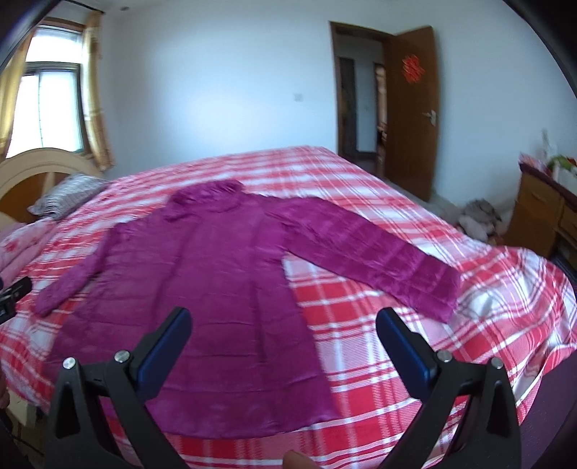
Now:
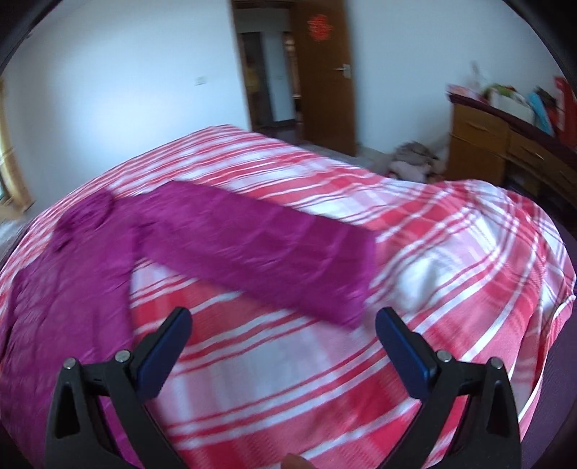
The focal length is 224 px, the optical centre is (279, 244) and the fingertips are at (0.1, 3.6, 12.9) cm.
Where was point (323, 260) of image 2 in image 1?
[433, 282]
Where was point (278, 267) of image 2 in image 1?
[406, 281]
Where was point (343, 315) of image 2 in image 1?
[441, 316]
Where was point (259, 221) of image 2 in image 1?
[390, 248]
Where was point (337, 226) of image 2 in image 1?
[440, 264]
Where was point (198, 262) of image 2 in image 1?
[346, 266]
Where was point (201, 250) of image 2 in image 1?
[350, 259]
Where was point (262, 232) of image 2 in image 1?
[394, 257]
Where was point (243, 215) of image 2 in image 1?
[379, 241]
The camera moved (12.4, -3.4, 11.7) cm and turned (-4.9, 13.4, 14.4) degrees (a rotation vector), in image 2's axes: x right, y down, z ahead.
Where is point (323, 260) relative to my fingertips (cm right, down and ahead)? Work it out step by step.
Match in image 1: (433, 282)
Lens distortion: too large to triangulate
Estimated depth ≈ 21.5 cm
Right of the camera = (x − centre x) × depth ÷ focal length = (323 − 279) × 21.5 ÷ 224 = 4.2 cm
Down from the camera = (y − centre y) × depth ÷ focal length = (260 − 244) × 21.5 ÷ 224 = 1.5 cm
Offset = (right, down, depth) − fingertips = (4.2, 1.5, 21.5) − (0.1, 3.6, 12.9) = (4.1, -2.1, 8.6) cm
Between the fingers? no
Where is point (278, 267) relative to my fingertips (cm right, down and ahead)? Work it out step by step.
Match in image 1: (406, 281)
Lens distortion: too large to triangulate
Estimated depth ≈ 21.9 cm
Right of the camera = (x − centre x) × depth ÷ focal length = (278 − 279) × 21.9 ÷ 224 = -0.1 cm
Down from the camera = (y − centre y) × depth ÷ focal length = (267 − 244) × 21.9 ÷ 224 = 2.2 cm
Offset = (right, down, depth) − fingertips = (-0.1, 2.2, 21.9) − (0.1, 3.6, 12.9) = (-0.2, -1.4, 9.0) cm
Between the fingers? no
